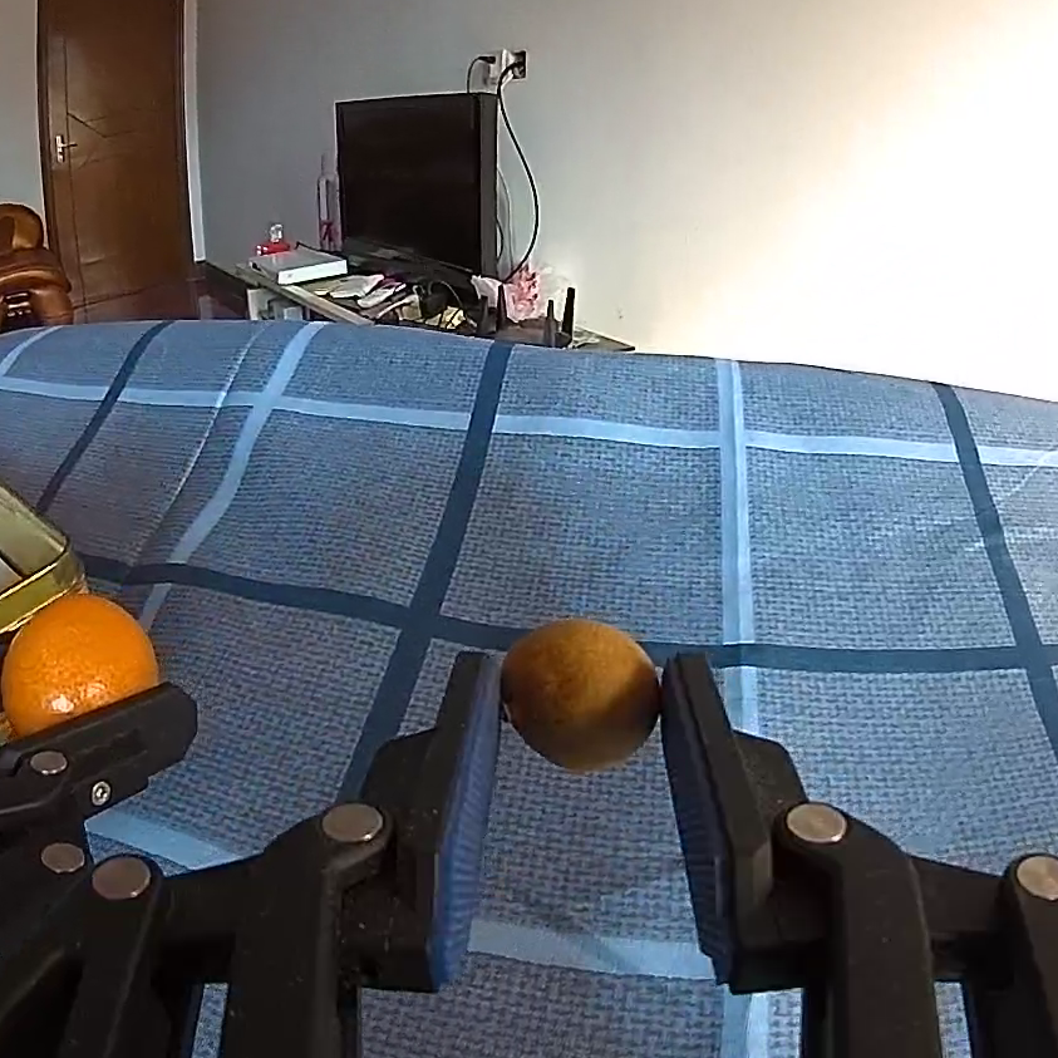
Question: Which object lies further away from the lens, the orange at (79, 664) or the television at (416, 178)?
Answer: The television is farther.

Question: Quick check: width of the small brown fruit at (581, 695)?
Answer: Something like 2.7 cm.

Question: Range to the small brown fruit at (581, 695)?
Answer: 11.6 cm or so.

